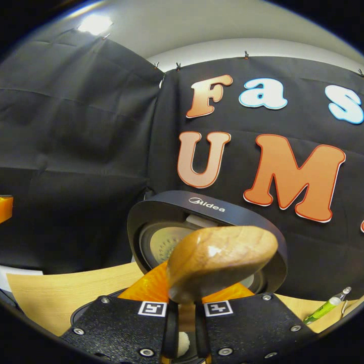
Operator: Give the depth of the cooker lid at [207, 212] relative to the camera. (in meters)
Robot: 0.132 m.
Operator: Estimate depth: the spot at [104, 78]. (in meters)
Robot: 0.739 m.
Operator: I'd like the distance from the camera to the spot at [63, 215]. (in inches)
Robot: 27.1 in.
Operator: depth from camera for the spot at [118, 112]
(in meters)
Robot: 0.878 m.
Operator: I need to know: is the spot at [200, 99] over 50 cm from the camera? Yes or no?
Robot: Yes.
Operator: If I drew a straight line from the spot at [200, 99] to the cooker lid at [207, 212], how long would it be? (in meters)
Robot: 0.841 m.
